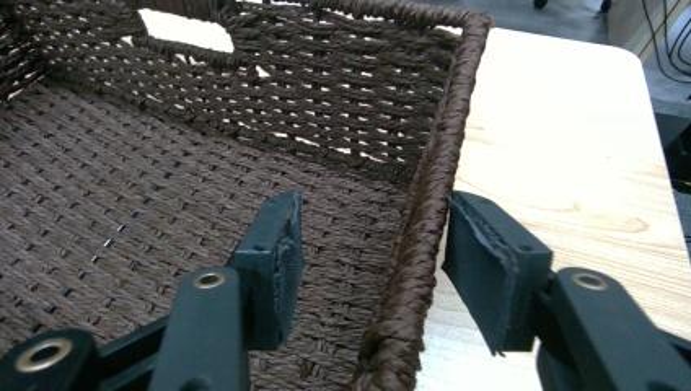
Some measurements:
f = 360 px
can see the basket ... Yes.
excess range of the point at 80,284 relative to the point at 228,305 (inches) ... 5.6
